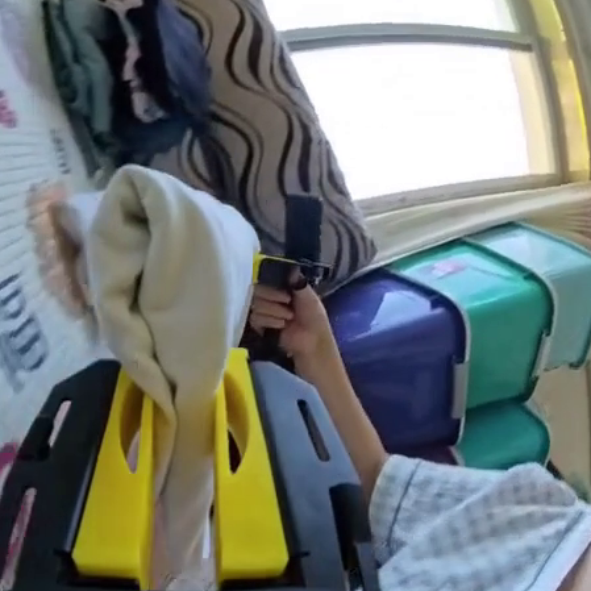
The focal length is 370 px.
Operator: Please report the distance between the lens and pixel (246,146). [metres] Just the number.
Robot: 1.136
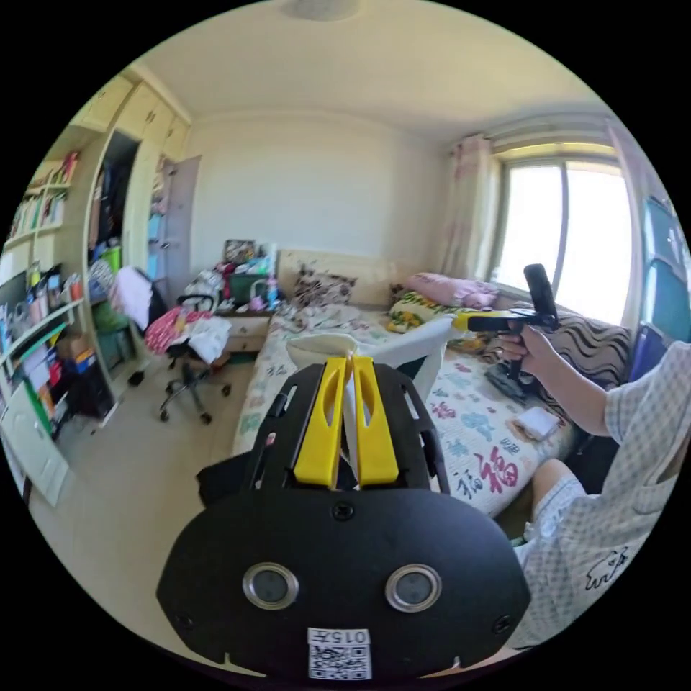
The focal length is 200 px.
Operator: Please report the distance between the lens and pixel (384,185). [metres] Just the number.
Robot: 2.296
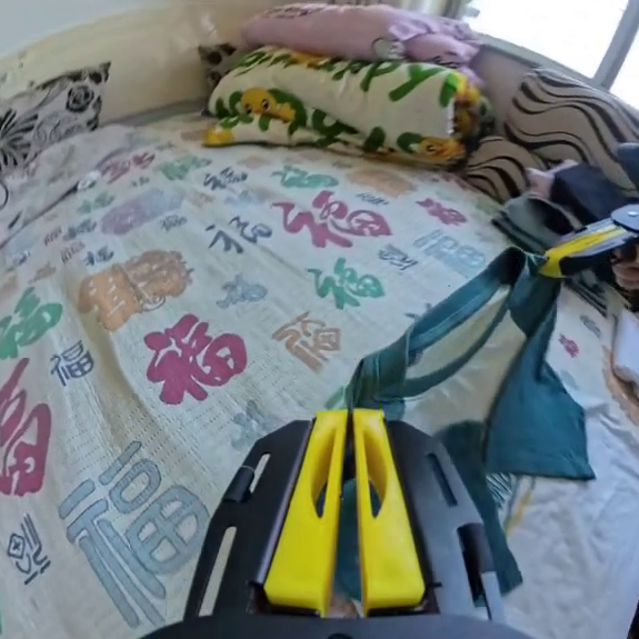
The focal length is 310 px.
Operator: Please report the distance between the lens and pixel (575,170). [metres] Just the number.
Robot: 0.740
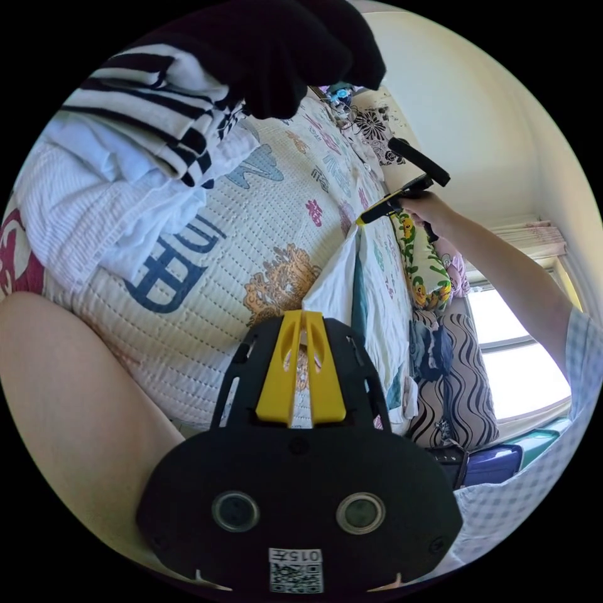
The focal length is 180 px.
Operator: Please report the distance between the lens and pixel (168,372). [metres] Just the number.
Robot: 0.112
